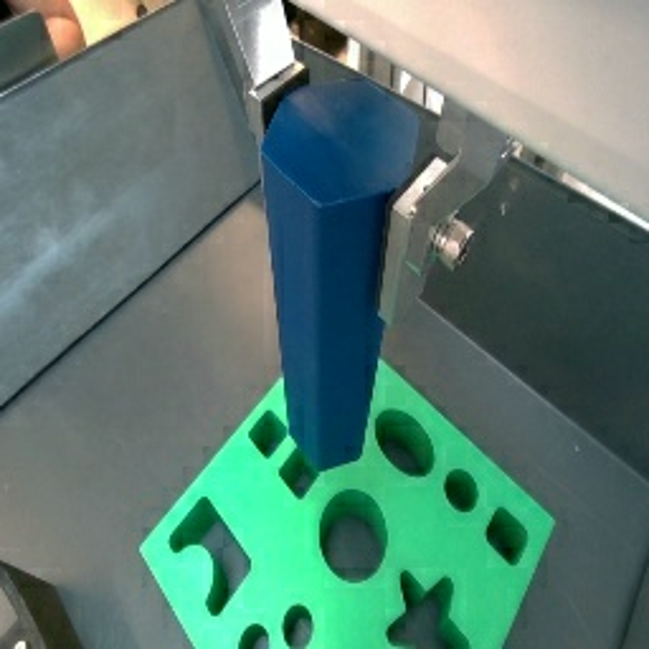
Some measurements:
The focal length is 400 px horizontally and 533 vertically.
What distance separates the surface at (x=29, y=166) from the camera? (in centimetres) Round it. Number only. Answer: 43
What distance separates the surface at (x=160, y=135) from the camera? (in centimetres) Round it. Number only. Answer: 50
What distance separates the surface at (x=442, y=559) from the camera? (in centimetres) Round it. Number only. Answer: 29
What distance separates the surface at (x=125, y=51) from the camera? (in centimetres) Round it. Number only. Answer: 48
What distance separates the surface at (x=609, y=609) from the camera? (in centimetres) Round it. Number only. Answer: 31
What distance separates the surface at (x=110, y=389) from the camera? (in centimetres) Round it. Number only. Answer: 42
